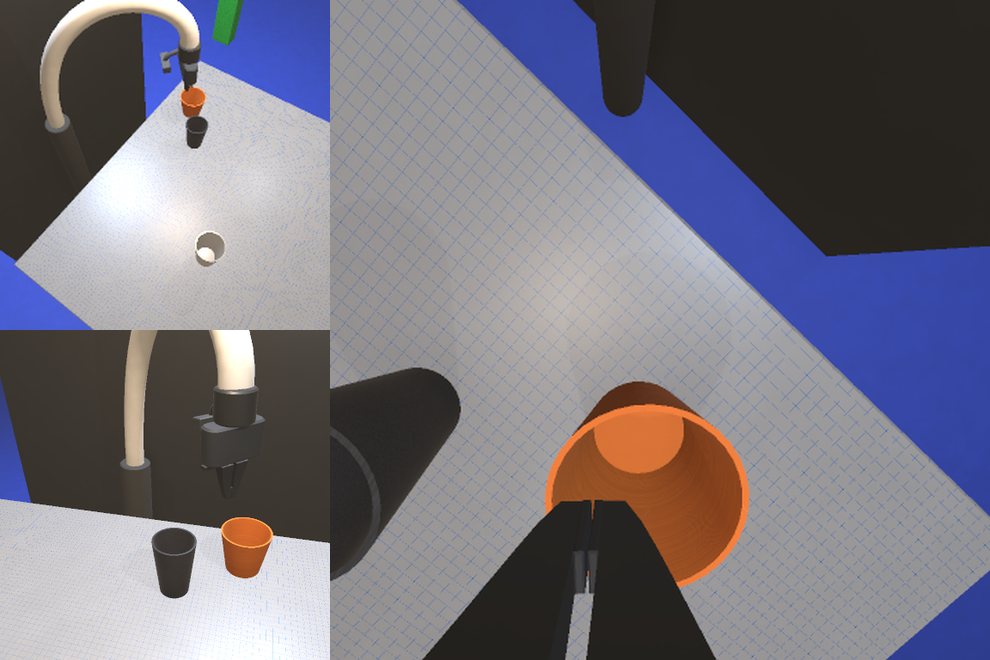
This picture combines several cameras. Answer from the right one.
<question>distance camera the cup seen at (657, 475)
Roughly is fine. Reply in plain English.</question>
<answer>The cup seen at (657, 475) is at a depth of 10 inches.</answer>
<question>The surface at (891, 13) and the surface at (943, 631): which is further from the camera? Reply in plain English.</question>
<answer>Out of the surface at (891, 13) and the surface at (943, 631), the one further from the camera is the surface at (943, 631).</answer>
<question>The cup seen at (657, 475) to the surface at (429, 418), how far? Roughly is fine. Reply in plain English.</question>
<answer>The cup seen at (657, 475) and the surface at (429, 418) sit about 6 inches from each other.</answer>
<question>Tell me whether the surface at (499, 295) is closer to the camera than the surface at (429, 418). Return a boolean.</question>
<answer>False</answer>
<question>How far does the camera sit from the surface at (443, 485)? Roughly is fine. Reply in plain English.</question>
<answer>The estimated depth of the surface at (443, 485) from the camera is 10 inches.</answer>
